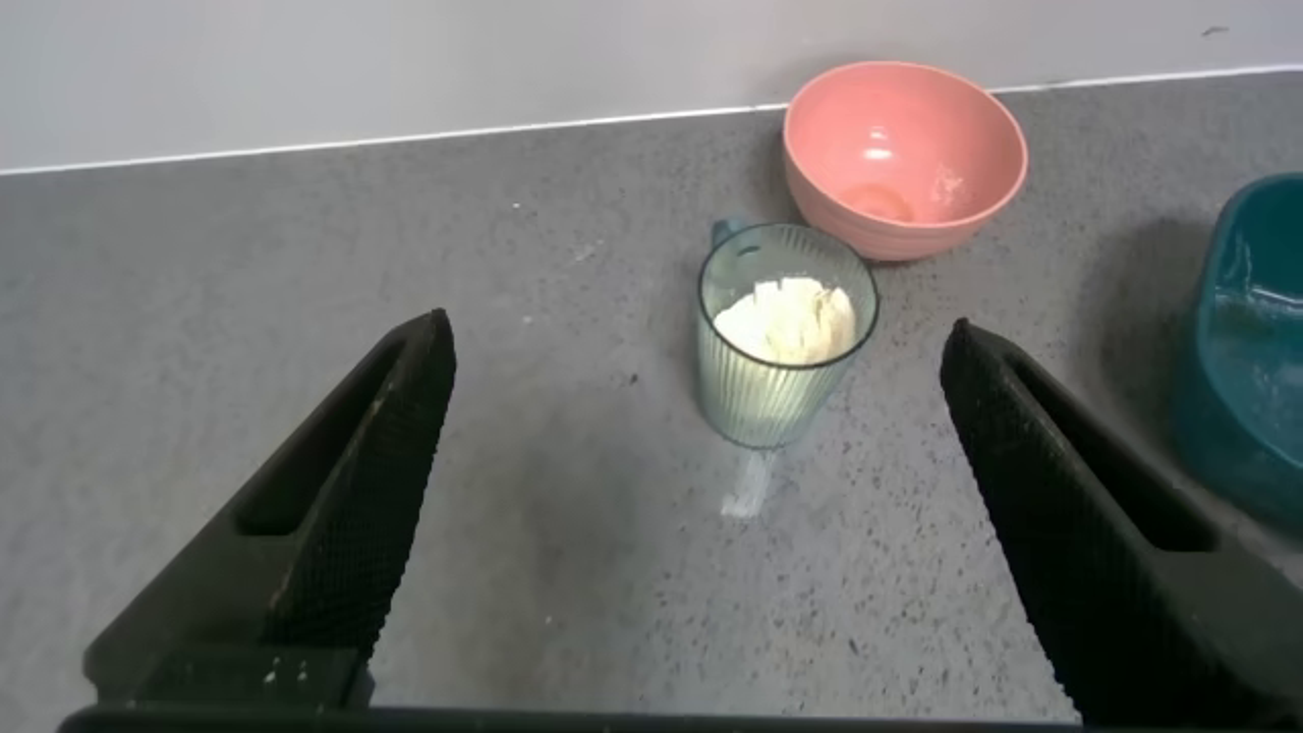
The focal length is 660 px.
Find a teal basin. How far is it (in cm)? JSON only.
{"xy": [1247, 336], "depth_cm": 40.3}
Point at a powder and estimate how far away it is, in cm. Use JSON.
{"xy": [784, 322], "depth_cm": 34.9}
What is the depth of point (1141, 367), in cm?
40.2
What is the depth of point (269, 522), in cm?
7.7
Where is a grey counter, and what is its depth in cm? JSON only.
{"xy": [306, 265], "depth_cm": 46.1}
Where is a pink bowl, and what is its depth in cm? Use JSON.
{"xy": [904, 155], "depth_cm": 45.7}
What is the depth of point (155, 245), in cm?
47.4
